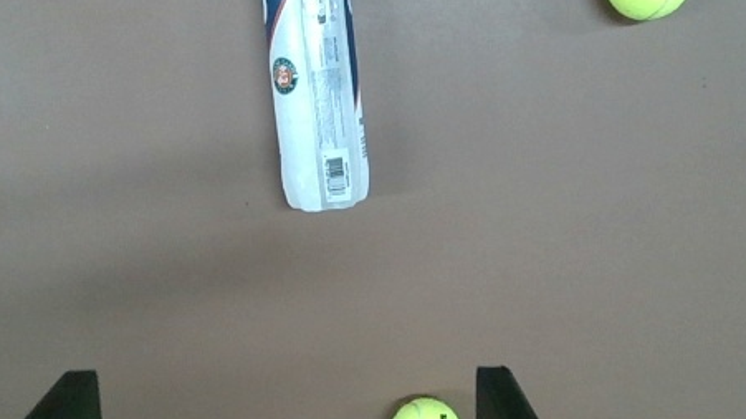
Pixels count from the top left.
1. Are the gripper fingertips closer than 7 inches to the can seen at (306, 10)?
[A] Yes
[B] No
[B]
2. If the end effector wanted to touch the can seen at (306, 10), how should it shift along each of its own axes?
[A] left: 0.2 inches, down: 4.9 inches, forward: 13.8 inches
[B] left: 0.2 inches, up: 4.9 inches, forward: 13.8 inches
[B]
